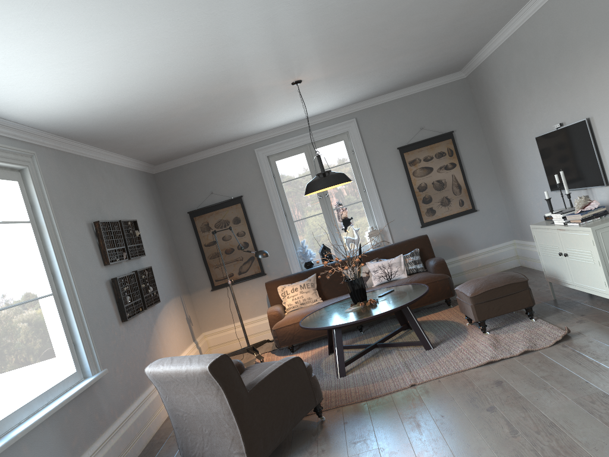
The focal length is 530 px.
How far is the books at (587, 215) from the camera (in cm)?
434.7
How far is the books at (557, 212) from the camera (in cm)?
499.7
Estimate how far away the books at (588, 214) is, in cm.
434.1
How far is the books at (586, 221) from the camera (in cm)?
435.6
